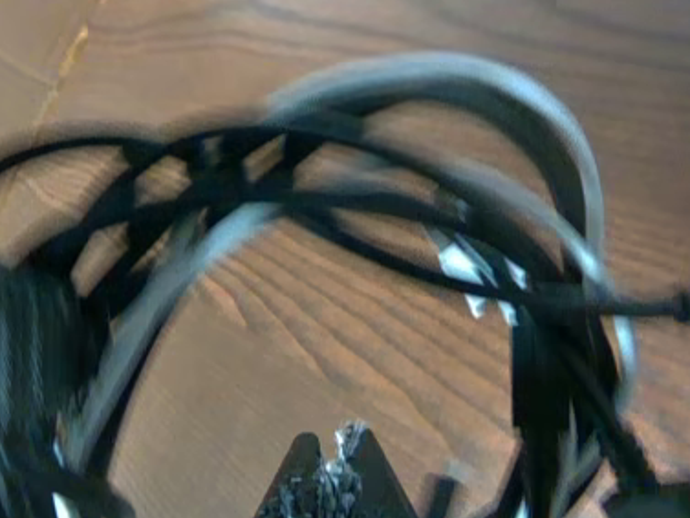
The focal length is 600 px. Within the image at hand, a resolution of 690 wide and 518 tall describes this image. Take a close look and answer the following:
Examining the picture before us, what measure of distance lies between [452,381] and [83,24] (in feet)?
2.250

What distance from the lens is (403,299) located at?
31.7 cm

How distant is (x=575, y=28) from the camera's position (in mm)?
309

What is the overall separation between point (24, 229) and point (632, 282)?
24.62 inches

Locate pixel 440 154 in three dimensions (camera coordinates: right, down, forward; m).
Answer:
(0.052, -0.057, 0.333)

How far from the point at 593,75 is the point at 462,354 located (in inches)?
5.84

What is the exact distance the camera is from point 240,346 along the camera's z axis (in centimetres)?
37.9

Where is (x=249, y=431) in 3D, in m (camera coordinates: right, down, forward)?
(-0.057, 0.103, 0.351)

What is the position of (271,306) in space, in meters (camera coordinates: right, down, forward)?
(-0.047, 0.030, 0.373)

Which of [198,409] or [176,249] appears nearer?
[176,249]

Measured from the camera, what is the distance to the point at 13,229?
0.673m

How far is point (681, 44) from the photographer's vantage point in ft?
0.893

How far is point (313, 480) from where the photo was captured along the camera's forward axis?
7.4 cm

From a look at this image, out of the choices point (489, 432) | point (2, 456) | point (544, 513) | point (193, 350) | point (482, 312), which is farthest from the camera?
point (193, 350)

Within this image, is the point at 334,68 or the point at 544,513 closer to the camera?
the point at 544,513

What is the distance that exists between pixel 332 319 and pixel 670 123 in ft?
0.628

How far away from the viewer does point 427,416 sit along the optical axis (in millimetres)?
285

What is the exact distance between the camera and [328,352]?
0.335m

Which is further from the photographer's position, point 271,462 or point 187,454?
point 187,454

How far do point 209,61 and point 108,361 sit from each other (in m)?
0.491

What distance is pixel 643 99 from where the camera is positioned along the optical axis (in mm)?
275

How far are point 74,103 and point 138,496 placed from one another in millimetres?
487

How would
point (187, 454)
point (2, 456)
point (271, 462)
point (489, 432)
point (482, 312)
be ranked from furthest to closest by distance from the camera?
point (187, 454) > point (271, 462) > point (482, 312) > point (489, 432) > point (2, 456)
